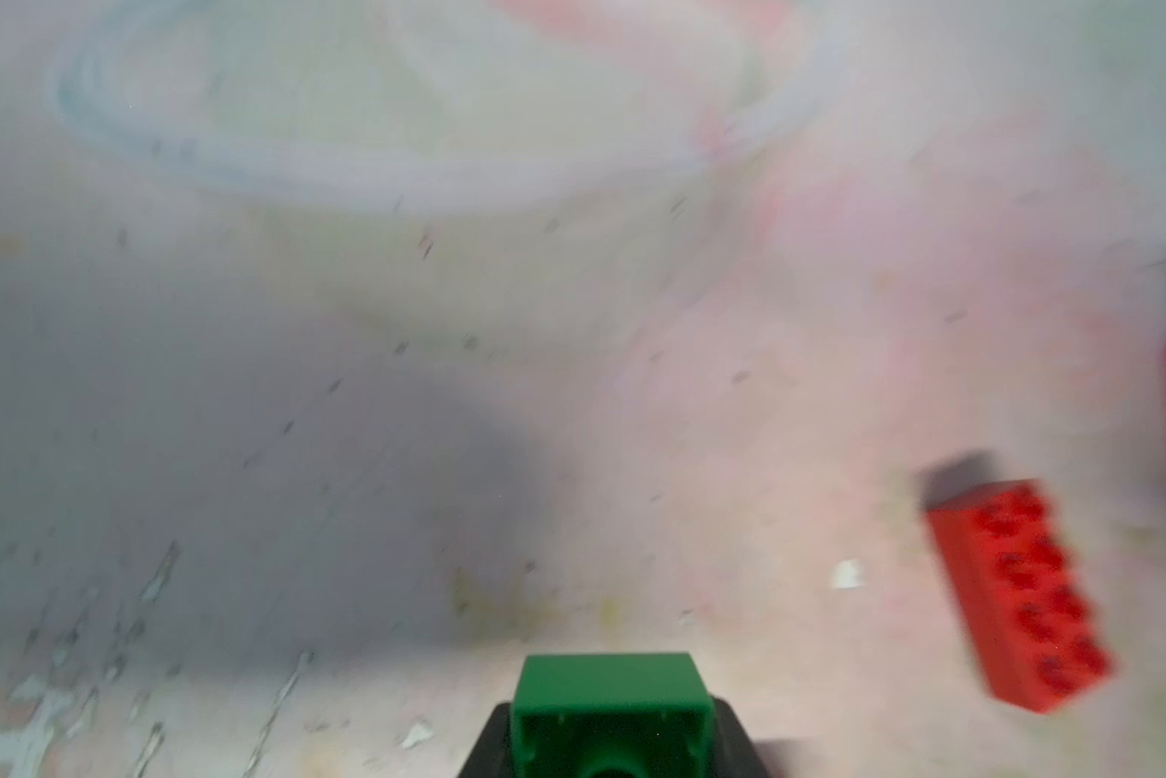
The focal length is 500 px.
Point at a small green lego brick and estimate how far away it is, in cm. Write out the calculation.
Pixel: (610, 717)
Opposite edges: (512, 746), (709, 746)
Apparent size = 709 − 512 = 197 px
True size ≈ 3.1 cm
Depth = focal length × true size / apparent size = 500 × 3.1 / 197 = 7.9 cm
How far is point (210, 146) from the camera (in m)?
0.156
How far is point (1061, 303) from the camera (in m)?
0.202
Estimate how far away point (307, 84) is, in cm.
16.4
